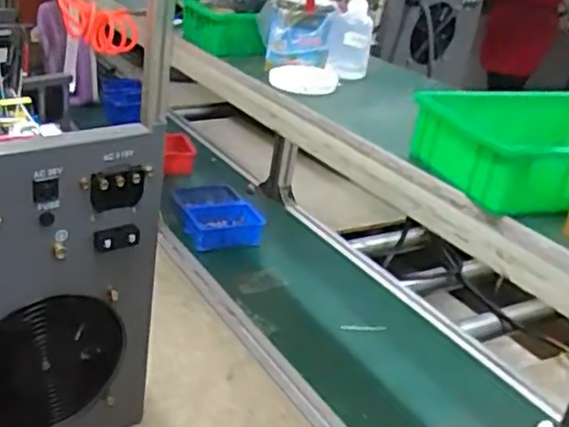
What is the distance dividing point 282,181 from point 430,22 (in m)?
0.51

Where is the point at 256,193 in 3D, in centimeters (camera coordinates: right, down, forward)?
(-7.0, -4.8, 159.4)

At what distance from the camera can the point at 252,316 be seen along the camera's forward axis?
118.6 cm

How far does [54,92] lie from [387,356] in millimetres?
919

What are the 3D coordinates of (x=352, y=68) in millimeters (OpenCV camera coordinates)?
(102, -229, 1084)

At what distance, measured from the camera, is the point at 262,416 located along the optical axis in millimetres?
955

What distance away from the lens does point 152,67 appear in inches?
55.05

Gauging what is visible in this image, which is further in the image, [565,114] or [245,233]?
[245,233]

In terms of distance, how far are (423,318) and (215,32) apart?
2.050ft

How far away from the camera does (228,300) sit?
121.8 cm

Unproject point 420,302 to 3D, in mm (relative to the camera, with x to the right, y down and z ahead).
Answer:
(247, 166, 1324)

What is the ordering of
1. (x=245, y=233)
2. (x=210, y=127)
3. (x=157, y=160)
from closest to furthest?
(x=157, y=160) < (x=245, y=233) < (x=210, y=127)

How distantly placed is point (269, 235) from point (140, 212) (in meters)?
0.72

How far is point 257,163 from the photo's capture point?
2.03 metres

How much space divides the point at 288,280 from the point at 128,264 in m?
0.58

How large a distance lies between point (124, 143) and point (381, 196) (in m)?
1.04

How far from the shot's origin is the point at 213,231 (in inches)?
54.02

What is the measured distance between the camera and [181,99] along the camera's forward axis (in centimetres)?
219.0

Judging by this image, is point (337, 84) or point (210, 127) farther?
point (210, 127)

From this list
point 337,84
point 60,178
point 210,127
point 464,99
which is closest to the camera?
point 60,178

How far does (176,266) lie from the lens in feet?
4.18

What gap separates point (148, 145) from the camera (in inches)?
27.49

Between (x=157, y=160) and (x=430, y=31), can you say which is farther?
(x=430, y=31)
